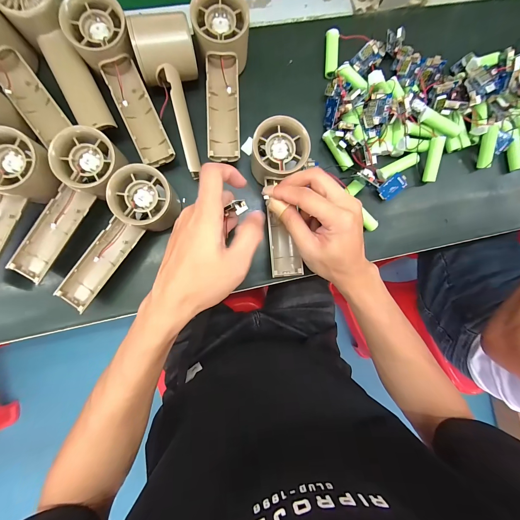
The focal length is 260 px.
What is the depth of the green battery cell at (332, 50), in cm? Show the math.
Edges: (332, 28), (330, 78)
Real size ≈ 6.0 cm
Apparent size = √((332 − 330)² + (78 − 28)²) = 50 px
Depth = focal length × real size / apparent size = 260 × 6.0 / 50 = 31.2 cm
